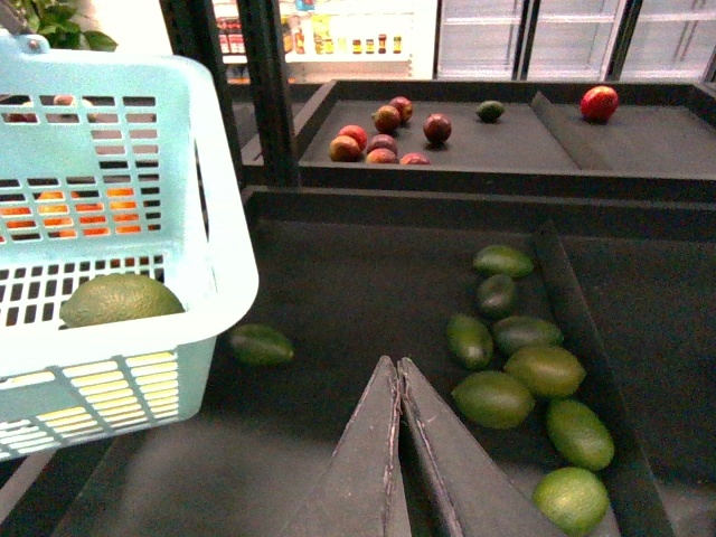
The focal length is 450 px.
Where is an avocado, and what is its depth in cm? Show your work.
Location: (471, 344)
Edge pixels: (451, 350), (488, 331)
Size in pixels = sqrt((488 - 451)**2 + (350 - 331)**2) = 42 px
Physical size ~ 5.8 cm
Distance = focal length * physical size / size in pixels = 450 * 5.8 / 42 = 62.1 cm
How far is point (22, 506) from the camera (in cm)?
42.1
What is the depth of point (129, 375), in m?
0.255
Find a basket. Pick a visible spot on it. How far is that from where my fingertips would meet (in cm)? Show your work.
Where the fingertips would meet: at (393, 374), depth ~ 10.0 cm
Basket: at (110, 170), depth ~ 40.3 cm
Forward = object depth - fingertip depth = 40.3 - 10.0 = 30.3 cm
Right of the fingertips ~ -23.4 cm
Down from the fingertips ~ -11.7 cm
Total distance = sqrt(forward**2 + right**2 + down**2) = sqrt(30.3**2 + (-23.4)**2 + (-11.7)**2) = 40.0 cm
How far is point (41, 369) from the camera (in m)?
0.193
